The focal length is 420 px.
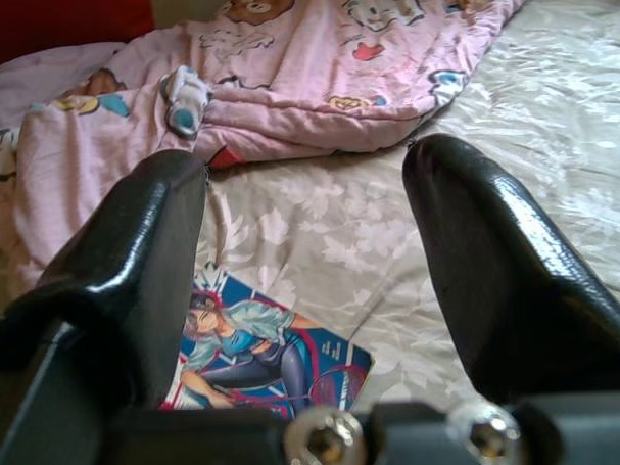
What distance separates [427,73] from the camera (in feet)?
2.361

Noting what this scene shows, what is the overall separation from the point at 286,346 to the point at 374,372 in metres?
0.087

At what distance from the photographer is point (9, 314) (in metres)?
0.053

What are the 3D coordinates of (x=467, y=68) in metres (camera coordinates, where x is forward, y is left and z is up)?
(0.734, -0.284, 0.296)

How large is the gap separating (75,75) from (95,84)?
4.8 cm

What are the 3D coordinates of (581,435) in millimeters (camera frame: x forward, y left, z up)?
(49, -32, -24)

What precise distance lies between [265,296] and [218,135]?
9.80 inches

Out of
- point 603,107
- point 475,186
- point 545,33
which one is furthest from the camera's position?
point 545,33

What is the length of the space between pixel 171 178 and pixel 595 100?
85.1 cm

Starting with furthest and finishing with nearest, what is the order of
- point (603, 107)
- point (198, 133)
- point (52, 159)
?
1. point (603, 107)
2. point (198, 133)
3. point (52, 159)

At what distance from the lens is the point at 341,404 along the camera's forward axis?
363 mm

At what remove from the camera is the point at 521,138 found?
639 millimetres

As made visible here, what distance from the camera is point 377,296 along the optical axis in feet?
1.472

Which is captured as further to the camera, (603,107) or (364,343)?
(603,107)

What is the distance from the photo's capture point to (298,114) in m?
0.584

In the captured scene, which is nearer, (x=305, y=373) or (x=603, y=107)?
(x=305, y=373)

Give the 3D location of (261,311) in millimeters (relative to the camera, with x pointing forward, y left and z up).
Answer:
(422, 50, -81)

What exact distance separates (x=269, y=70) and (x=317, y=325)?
50.8cm

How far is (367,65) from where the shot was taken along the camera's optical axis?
2.467ft

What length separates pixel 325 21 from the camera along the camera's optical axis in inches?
33.56

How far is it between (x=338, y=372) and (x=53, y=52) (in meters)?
0.723

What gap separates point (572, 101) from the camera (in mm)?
709

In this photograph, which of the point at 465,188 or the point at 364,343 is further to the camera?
the point at 364,343
